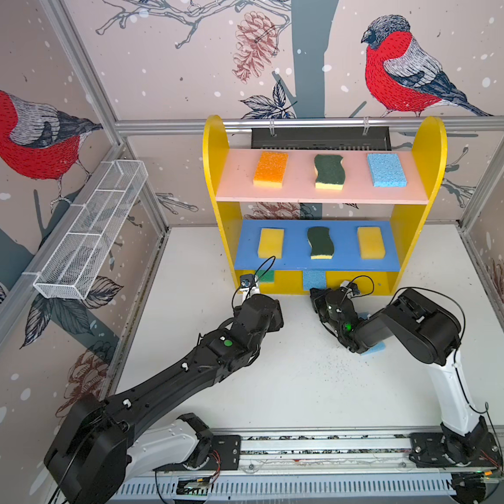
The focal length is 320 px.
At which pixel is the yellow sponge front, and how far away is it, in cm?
(372, 244), 96.2 cm
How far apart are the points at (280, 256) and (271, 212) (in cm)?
35.2
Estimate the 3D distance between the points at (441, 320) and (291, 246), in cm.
49.1
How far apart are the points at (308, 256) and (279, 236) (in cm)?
11.5
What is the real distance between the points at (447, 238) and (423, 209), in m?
0.531
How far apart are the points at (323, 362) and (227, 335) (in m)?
0.368
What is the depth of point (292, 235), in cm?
99.7
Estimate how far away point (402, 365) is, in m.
0.887
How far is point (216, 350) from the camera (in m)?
0.589
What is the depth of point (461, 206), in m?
1.220
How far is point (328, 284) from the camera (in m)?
1.038
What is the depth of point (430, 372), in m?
0.590
